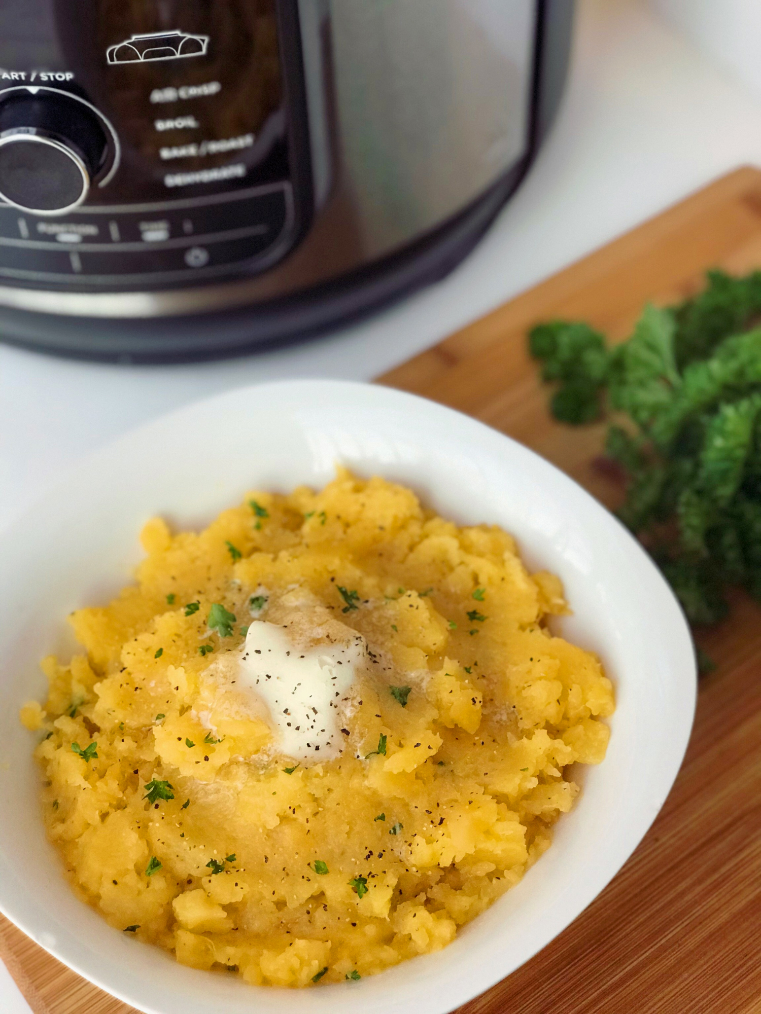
The estimated depth of the yellow mashed vegetable from the camera is 39.6 centimetres.
The z-distance from the camera to the pat of melted butter is 39.8 centimetres.
The distance between the lens and the spot at (707, 689) is 47.0 centimetres.
Comparing the spot at (53, 422) with the spot at (389, 596), the nearer to the camera is the spot at (389, 596).
Seen from the camera, the spot at (151, 869) lies at a depth of 39.1 centimetres.
The distance from the yellow mashed vegetable at (354, 808) to the pat of melted butter at (300, 686) is 3.1 centimetres.
